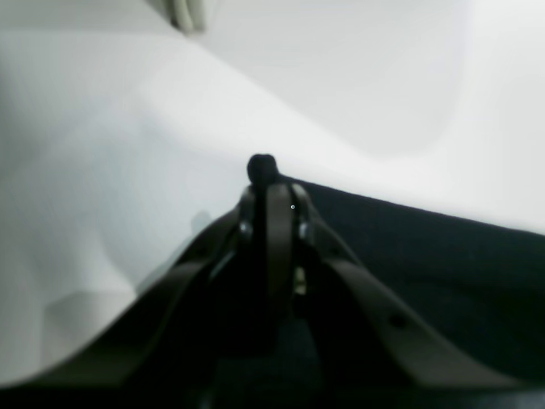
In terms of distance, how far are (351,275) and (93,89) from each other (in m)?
0.23

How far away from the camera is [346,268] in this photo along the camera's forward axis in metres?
0.08

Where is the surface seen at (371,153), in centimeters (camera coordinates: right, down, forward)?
(6.8, -3.5, 21.3)

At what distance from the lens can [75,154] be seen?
0.701ft

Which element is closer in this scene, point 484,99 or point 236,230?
point 236,230

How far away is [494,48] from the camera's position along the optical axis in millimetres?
228

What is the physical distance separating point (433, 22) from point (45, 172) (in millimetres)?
302

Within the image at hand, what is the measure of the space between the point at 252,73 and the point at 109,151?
115 mm

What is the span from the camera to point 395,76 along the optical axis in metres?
0.22

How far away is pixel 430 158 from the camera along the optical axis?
0.698 feet

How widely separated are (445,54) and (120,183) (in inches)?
9.86

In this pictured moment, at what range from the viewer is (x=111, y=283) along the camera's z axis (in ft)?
0.64

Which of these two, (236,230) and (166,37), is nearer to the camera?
(236,230)

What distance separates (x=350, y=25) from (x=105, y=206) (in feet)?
0.72

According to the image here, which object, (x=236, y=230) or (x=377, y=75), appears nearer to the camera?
(x=236, y=230)

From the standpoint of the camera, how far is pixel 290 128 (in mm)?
216

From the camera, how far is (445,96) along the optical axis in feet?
0.72

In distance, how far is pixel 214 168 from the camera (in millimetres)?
210

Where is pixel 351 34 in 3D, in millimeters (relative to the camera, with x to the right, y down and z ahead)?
(59, -127, 231)

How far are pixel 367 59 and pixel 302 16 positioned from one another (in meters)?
0.06

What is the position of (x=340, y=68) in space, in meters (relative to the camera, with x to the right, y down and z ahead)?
(0.050, -0.099, 0.225)
